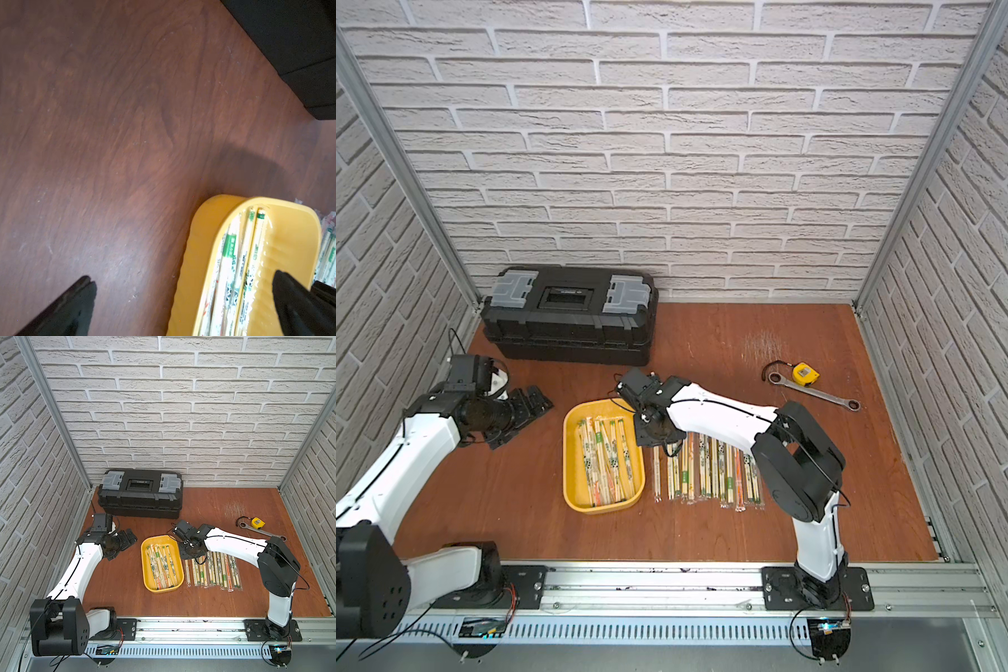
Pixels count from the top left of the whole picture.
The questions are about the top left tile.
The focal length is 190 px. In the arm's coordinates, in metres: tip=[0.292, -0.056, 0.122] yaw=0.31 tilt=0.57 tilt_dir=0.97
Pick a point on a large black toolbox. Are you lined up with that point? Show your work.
Large black toolbox: at (329, 58)
Spot straight below the gripper: (139, 210)
Offset right in the picture ≈ 0.181 m
Offset up in the picture ≈ 0.142 m
Picture right, in the arm's axes = (cos(yaw), sin(yaw)) = (cos(0.31), sin(0.31)) = (0.952, 0.305)
Picture up, in the arm's axes = (-sin(yaw), cos(yaw)) = (-0.305, 0.952)
Move = offset right × picture right + offset up × picture up = 0.181 × (0.952, 0.305) + 0.142 × (-0.305, 0.952) = (0.129, 0.190) m
New position = tip + move = (0.292, -0.056) + (0.129, 0.190) = (0.421, 0.134) m
Distance to move = √(0.129² + 0.190²) = 0.230 m
Lined up (within 0.02 m)? 0.230 ≥ 0.02, so no
